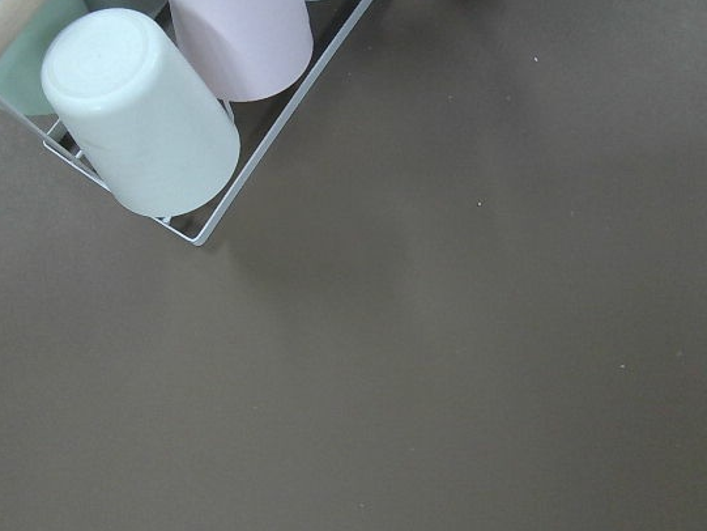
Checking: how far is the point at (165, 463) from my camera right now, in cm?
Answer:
38.1 cm
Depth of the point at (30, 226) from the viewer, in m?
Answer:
0.413 m
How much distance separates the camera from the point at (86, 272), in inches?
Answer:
16.0 in
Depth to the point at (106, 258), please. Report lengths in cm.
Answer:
40.7 cm
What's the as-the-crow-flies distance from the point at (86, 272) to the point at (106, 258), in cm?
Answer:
1.6 cm
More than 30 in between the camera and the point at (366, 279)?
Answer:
No
